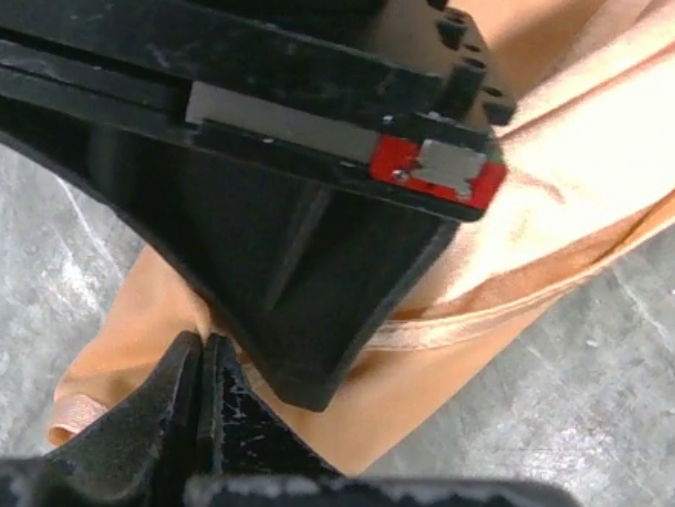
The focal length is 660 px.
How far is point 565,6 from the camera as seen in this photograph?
18.4 cm

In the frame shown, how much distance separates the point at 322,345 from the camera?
0.509 feet

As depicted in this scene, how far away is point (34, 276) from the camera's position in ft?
0.672

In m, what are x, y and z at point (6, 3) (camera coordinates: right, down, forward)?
(-0.045, -0.034, 0.084)

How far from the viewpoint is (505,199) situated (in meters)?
0.162

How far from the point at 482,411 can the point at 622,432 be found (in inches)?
1.41

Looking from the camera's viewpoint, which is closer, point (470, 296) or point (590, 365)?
point (470, 296)

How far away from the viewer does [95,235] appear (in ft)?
0.665

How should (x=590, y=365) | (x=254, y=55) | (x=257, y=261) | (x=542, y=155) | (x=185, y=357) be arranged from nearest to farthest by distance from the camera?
(x=254, y=55) → (x=185, y=357) → (x=257, y=261) → (x=542, y=155) → (x=590, y=365)

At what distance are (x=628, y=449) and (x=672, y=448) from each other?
0.035 ft

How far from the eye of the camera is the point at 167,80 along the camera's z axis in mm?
102

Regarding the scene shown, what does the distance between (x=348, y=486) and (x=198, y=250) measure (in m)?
0.108

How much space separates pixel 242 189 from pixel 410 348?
2.61 inches

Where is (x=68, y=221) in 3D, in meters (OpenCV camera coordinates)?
(-0.087, -0.011, 0.203)

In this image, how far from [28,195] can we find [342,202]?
0.128 meters

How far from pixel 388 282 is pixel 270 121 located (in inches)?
1.92

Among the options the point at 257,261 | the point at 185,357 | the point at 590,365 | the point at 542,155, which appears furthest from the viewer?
the point at 590,365

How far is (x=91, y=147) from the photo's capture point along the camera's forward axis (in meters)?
0.116

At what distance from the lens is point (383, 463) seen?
196 millimetres

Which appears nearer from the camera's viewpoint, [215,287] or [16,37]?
[16,37]

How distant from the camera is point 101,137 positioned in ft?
0.380

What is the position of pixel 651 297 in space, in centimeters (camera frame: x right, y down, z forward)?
(8.1, 1.2, 18.8)

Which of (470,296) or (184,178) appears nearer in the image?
(184,178)
